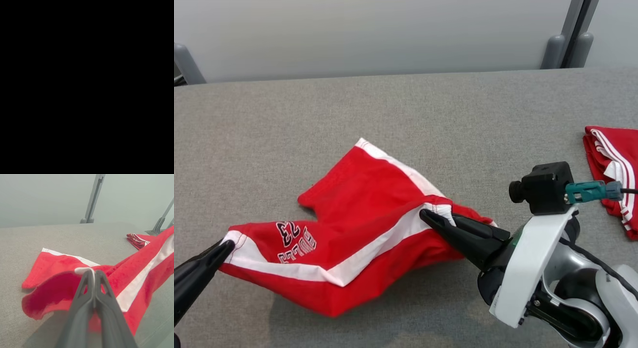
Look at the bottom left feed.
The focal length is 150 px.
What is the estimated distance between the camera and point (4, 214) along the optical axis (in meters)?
0.715

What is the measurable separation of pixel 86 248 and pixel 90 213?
0.562 m

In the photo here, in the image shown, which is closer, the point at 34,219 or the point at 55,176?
the point at 55,176

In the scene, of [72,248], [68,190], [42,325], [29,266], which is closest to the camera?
[42,325]

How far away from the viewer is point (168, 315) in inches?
16.50

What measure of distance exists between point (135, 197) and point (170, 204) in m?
0.549

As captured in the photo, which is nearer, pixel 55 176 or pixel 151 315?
pixel 151 315

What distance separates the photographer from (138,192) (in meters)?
1.091

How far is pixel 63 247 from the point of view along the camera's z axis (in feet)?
1.555

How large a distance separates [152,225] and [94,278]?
1614 millimetres

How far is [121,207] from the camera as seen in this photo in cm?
111.1

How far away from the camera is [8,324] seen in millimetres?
279

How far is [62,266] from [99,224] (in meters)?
0.361

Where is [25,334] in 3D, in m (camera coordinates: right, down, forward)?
(-0.109, 0.130, 0.275)

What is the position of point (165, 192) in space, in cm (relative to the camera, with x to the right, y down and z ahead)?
(68.5, -60.1, 124.5)

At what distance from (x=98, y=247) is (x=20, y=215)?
47.4cm

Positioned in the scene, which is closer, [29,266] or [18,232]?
[29,266]

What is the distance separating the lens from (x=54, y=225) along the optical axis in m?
0.567

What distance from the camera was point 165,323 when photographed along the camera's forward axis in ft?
1.314

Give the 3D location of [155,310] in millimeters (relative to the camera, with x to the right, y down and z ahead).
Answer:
(190, 139, 413)

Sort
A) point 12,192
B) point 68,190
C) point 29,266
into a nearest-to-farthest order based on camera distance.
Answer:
point 29,266
point 12,192
point 68,190

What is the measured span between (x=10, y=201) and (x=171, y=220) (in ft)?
4.748

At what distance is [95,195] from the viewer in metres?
0.912
